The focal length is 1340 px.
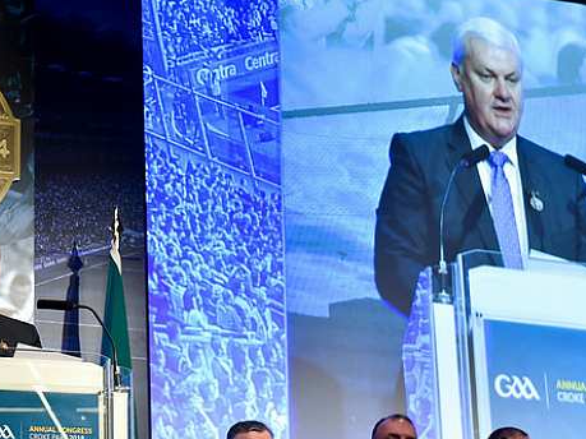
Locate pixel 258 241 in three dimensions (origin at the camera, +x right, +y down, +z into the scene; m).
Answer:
(-0.14, 0.09, 5.32)

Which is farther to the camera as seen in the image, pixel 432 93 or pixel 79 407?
pixel 432 93

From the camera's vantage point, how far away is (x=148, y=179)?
17.2ft

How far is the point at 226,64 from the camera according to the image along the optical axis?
5489 mm

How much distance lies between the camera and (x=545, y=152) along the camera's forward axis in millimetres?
6029

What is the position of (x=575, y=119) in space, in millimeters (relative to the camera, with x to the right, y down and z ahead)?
(1272, -452, 6121)

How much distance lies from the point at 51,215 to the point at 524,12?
245 cm

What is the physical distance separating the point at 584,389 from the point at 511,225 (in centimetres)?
76

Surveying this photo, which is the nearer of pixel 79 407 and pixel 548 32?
pixel 79 407

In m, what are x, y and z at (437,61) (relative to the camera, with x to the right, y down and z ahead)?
(0.63, -0.69, 5.93)

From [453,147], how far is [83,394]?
144 inches

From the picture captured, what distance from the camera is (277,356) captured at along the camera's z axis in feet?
17.2

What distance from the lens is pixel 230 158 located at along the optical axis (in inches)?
212

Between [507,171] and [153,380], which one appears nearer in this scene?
[153,380]

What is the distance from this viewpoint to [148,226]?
17.0ft

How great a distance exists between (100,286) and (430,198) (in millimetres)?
1509

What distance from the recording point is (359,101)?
5.70 m

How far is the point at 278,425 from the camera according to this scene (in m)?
5.16

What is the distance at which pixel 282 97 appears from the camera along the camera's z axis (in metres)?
5.55

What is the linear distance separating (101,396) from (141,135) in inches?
118

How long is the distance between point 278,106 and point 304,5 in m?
0.50

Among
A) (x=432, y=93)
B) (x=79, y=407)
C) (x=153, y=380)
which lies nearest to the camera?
(x=79, y=407)

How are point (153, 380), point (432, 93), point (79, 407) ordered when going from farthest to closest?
point (432, 93) > point (153, 380) > point (79, 407)
